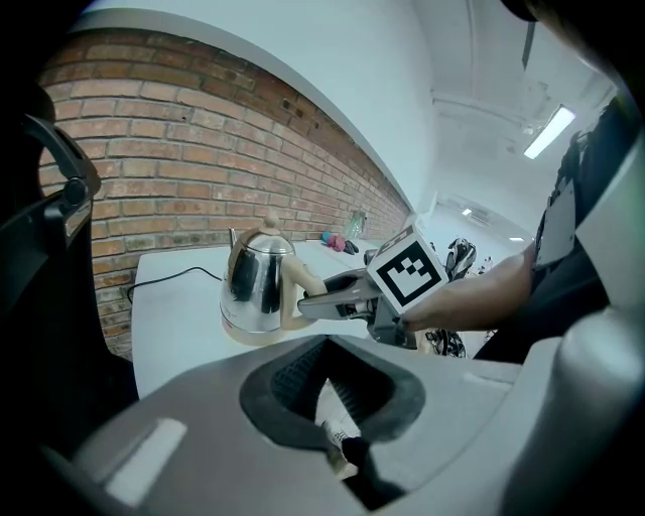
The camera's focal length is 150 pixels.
From the camera's viewpoint, is the surface at 449,217 closer in than the surface at 232,312? -> no
Estimate the camera's range to the surface at 352,308. -> about 7.5 in
How far is the surface at 222,250 from me, looking through this camera? -> about 21.1 in
Which is nearer to the camera, would you say: the surface at 319,300 or the surface at 370,211? -> the surface at 319,300
